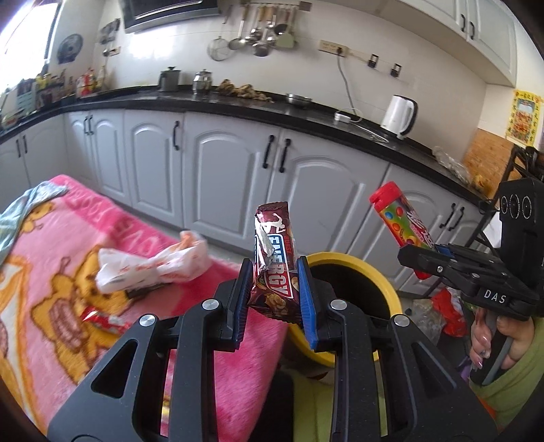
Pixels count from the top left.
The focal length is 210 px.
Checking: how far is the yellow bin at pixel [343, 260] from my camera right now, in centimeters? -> 47.0 centimeters.
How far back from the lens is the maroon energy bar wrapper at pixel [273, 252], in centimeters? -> 11.9 centimeters.
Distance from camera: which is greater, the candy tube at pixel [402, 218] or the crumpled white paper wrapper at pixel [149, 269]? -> The crumpled white paper wrapper.
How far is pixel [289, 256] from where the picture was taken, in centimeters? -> 11.7 centimeters.
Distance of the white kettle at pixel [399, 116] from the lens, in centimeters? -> 81.9 centimeters.
